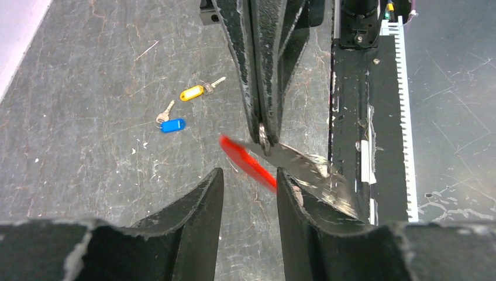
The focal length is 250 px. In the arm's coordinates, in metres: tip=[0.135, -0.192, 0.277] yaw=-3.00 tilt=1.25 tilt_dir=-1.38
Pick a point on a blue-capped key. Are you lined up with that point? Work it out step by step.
Blue-capped key: at (172, 124)
Going straight down, the gripper lands at: (278, 212)
Gap right in the image: about -0.187 m
Gap up in the image: about 0.160 m
Image right, in the arm's axes = (cos(yaw), sin(yaw)) = (cos(-3.00), sin(-3.00)) = (-0.990, -0.141)
Image up, in the arm's axes = (-sin(yaw), cos(yaw)) = (0.141, -0.990)
Move = gap right * image right + gap up * image up = -0.187 * (-0.990, -0.141) + 0.160 * (0.141, -0.990) = (0.208, -0.132) m
Target = tip + move = (0.135, -0.192) + (0.208, -0.132) = (0.343, -0.324) m
Length of the move = sqrt(0.208^2 + (-0.132)^2) = 0.246 m
Lined up (within 0.02 m)? 0.246 >= 0.02, so no
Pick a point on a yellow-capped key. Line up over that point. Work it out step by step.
Yellow-capped key: at (193, 92)
Going straight down, the gripper lands at: (278, 212)
Gap right in the image: about -0.152 m
Gap up in the image: about 0.225 m
Image right, in the arm's axes = (cos(yaw), sin(yaw)) = (cos(-3.00), sin(-3.00)) = (-0.990, -0.141)
Image up, in the arm's axes = (-sin(yaw), cos(yaw)) = (0.141, -0.990)
Move = gap right * image right + gap up * image up = -0.152 * (-0.990, -0.141) + 0.225 * (0.141, -0.990) = (0.182, -0.201) m
Target = tip + move = (0.135, -0.192) + (0.182, -0.201) = (0.317, -0.393) m
Length of the move = sqrt(0.182^2 + (-0.201)^2) = 0.271 m
Lined up before the move (within 0.02 m)? 0.271 >= 0.02, so no
